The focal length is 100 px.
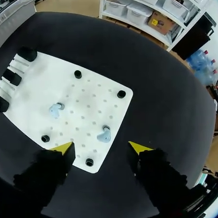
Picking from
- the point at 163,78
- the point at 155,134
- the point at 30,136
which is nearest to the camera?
the point at 30,136

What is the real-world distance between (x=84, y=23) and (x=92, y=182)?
0.370m

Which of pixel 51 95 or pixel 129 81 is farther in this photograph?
pixel 129 81

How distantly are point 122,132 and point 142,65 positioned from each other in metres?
0.143

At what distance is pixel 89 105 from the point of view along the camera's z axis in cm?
16.2

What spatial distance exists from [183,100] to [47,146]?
0.300 m

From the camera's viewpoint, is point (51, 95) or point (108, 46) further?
point (108, 46)

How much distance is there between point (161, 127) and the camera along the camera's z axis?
18.0 centimetres

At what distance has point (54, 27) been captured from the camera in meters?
0.185

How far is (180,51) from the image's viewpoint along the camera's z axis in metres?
1.138

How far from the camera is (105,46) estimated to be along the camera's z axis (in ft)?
0.627

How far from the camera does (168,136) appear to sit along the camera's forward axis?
0.180 metres

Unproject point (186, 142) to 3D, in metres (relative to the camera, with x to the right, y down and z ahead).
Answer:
(0.189, 0.083, 0.186)

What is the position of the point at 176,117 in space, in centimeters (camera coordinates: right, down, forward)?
(14.8, 1.9, 19.0)

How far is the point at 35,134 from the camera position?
13.9 centimetres

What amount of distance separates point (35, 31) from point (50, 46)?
116 millimetres

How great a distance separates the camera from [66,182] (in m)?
0.139

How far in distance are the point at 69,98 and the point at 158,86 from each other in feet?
0.574

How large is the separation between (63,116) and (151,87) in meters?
0.172

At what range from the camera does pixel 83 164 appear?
14.5 centimetres

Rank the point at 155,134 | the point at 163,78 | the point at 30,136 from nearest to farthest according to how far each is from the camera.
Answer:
1. the point at 30,136
2. the point at 155,134
3. the point at 163,78

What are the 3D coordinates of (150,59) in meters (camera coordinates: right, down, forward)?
(0.099, -0.115, 0.203)

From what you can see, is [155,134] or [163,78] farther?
[163,78]
